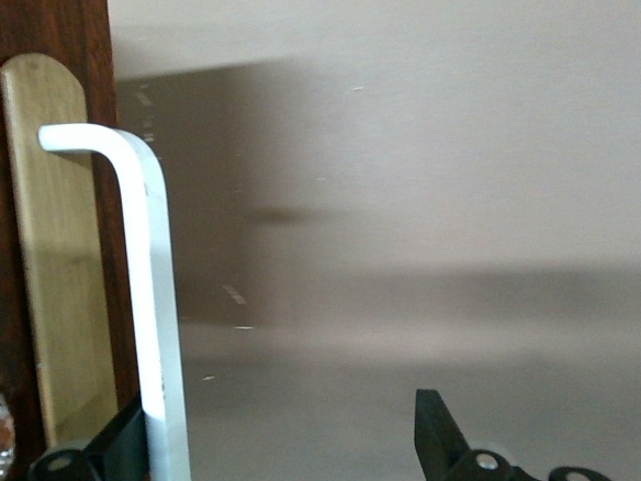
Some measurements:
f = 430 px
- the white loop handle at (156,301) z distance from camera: 119 mm
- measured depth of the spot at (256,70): 260 mm
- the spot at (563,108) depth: 228 mm
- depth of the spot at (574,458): 251 mm
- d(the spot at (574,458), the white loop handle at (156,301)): 262 mm
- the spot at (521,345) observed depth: 249 mm
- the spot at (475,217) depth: 245 mm
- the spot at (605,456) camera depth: 247 mm
